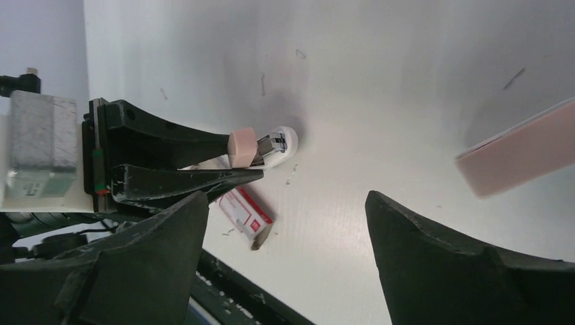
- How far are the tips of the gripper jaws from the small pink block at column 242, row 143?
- 82 millimetres
